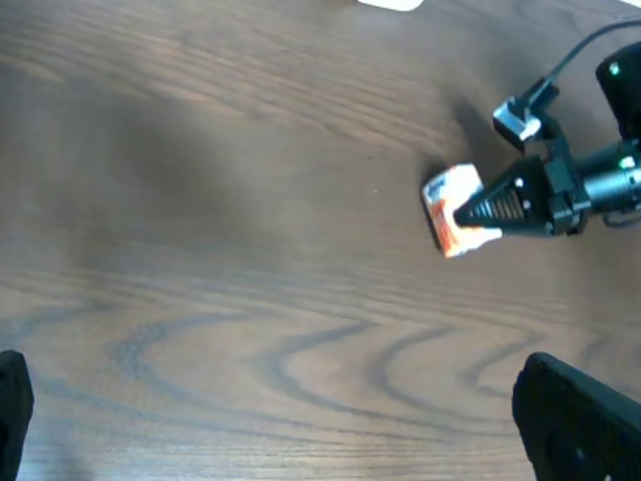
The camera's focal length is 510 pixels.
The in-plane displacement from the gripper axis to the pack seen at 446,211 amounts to 16.5 cm right and 14.7 cm down.
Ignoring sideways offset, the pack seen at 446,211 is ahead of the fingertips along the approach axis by 35.3 cm.
